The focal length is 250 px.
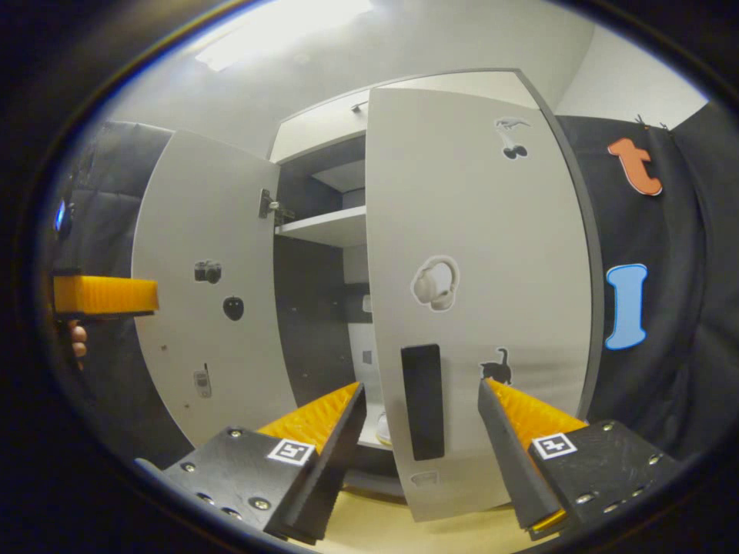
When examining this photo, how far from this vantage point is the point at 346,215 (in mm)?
397

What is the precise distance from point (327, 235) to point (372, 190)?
305 mm

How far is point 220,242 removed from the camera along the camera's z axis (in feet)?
1.07

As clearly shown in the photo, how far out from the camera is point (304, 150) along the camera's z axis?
418mm

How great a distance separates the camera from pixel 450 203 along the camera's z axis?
22.1 centimetres

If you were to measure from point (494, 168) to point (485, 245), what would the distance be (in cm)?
10.2

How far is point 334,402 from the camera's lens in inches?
4.78

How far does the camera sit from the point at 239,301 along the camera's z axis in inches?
13.82

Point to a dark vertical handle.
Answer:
[423,400]

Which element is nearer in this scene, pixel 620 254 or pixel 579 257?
pixel 579 257

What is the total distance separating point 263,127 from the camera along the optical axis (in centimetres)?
44.5

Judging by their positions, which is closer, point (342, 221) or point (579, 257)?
point (579, 257)

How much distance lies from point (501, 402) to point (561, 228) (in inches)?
8.89

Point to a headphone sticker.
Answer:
[433, 283]

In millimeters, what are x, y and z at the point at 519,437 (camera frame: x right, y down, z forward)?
(58, 77, 68)

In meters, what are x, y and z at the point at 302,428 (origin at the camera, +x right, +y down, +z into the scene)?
(-0.036, 0.079, 0.092)

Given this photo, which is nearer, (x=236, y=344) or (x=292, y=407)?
(x=236, y=344)

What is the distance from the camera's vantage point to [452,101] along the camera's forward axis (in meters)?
0.22

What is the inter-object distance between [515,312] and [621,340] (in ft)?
2.11
